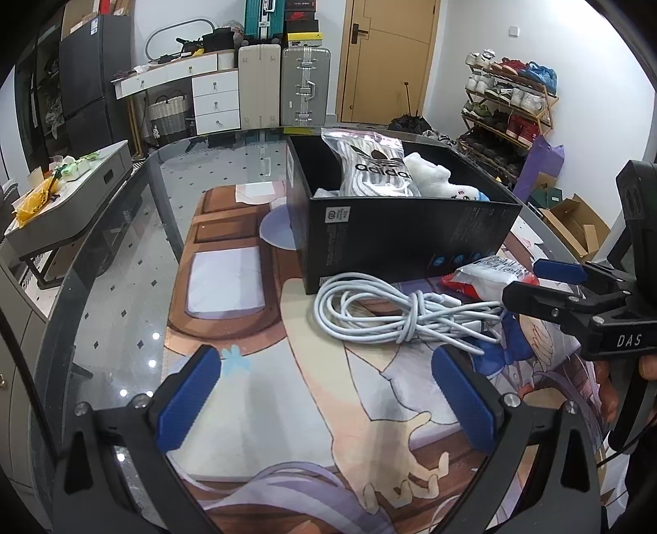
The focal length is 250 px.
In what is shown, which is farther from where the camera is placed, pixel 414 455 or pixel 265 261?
pixel 265 261

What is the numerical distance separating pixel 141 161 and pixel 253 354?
7.099 ft

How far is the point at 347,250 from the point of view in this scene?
15.0cm

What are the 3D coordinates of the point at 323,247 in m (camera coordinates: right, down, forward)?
(-0.002, -0.015, 0.144)

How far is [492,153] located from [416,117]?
42.52 inches

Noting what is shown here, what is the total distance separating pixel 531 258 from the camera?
9.20 inches

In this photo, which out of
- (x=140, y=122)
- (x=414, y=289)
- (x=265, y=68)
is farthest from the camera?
(x=140, y=122)

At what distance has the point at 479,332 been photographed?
14.9 centimetres

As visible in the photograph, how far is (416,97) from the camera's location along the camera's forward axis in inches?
79.24

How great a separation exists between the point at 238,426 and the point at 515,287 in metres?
0.175

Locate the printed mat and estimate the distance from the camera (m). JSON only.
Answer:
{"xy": [255, 415], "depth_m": 0.114}

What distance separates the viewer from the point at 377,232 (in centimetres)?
14.5

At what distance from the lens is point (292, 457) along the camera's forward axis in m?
0.100

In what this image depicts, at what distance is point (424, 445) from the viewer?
106 millimetres

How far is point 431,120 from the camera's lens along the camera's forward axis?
6.890 feet

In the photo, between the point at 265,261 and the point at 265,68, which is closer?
the point at 265,261

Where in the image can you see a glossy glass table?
[119, 263]

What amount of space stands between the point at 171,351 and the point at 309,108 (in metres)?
1.911

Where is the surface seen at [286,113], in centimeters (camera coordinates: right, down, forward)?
(-30.4, -117.6, 158.1)
